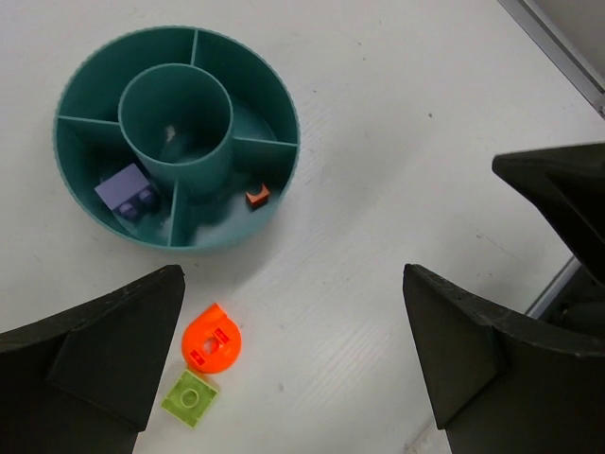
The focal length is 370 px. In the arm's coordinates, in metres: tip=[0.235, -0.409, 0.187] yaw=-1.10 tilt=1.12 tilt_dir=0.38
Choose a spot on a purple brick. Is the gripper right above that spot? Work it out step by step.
Purple brick: pixel (128, 192)
Going straight down, the gripper lands at: (262, 295)
Error right in the image: about -0.097 m
Error up in the image: about 0.065 m
Image right, in the arm's axes = (cos(yaw), sin(yaw)) = (cos(-1.10), sin(-1.10)) = (0.454, -0.891)
Image up, in the arm's axes = (-sin(yaw), cos(yaw)) = (0.891, 0.454)
Move = error right * image right + error up * image up = -0.097 * (0.454, -0.891) + 0.065 * (0.891, 0.454) = (0.014, 0.116) m
Target = tip + move = (0.235, -0.409) + (0.014, 0.116) = (0.249, -0.293) m
Length of the move = sqrt(0.014^2 + 0.116^2) = 0.117 m
Lined up (within 0.02 m)? 0.117 >= 0.02, so no
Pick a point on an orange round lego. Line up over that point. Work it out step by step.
Orange round lego: pixel (212, 340)
Going straight down, the gripper lands at: (262, 295)
Error right in the image: about -0.040 m
Error up in the image: about -0.036 m
Image right, in the arm's axes = (cos(yaw), sin(yaw)) = (cos(-1.10), sin(-1.10)) = (0.454, -0.891)
Image up, in the arm's axes = (-sin(yaw), cos(yaw)) = (0.891, 0.454)
Move = error right * image right + error up * image up = -0.040 * (0.454, -0.891) + (-0.036) * (0.891, 0.454) = (-0.050, 0.019) m
Target = tip + move = (0.235, -0.409) + (-0.050, 0.019) = (0.185, -0.390) m
Length of the move = sqrt((-0.050)^2 + 0.019^2) = 0.053 m
Lined up before moving (within 0.02 m)? 0.053 >= 0.02, so no
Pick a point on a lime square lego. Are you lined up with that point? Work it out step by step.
Lime square lego: pixel (189, 398)
Going straight down, the gripper lands at: (262, 295)
Error right in the image: about -0.054 m
Error up in the image: about -0.078 m
Image right, in the arm's axes = (cos(yaw), sin(yaw)) = (cos(-1.10), sin(-1.10)) = (0.454, -0.891)
Image up, in the arm's axes = (-sin(yaw), cos(yaw)) = (0.891, 0.454)
Move = error right * image right + error up * image up = -0.054 * (0.454, -0.891) + (-0.078) * (0.891, 0.454) = (-0.094, 0.013) m
Target = tip + move = (0.235, -0.409) + (-0.094, 0.013) = (0.141, -0.396) m
Length of the move = sqrt((-0.094)^2 + 0.013^2) = 0.095 m
Lined up (within 0.02 m)? 0.095 >= 0.02, so no
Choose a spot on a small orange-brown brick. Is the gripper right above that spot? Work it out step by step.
Small orange-brown brick: pixel (257, 196)
Going straight down, the gripper lands at: (262, 295)
Error right in the image: about -0.008 m
Error up in the image: about 0.073 m
Image right, in the arm's axes = (cos(yaw), sin(yaw)) = (cos(-1.10), sin(-1.10)) = (0.454, -0.891)
Image up, in the arm's axes = (-sin(yaw), cos(yaw)) = (0.891, 0.454)
Move = error right * image right + error up * image up = -0.008 * (0.454, -0.891) + 0.073 * (0.891, 0.454) = (0.061, 0.040) m
Target = tip + move = (0.235, -0.409) + (0.061, 0.040) = (0.296, -0.369) m
Length of the move = sqrt(0.061^2 + 0.040^2) = 0.073 m
Lined up (within 0.02 m)? 0.073 >= 0.02, so no
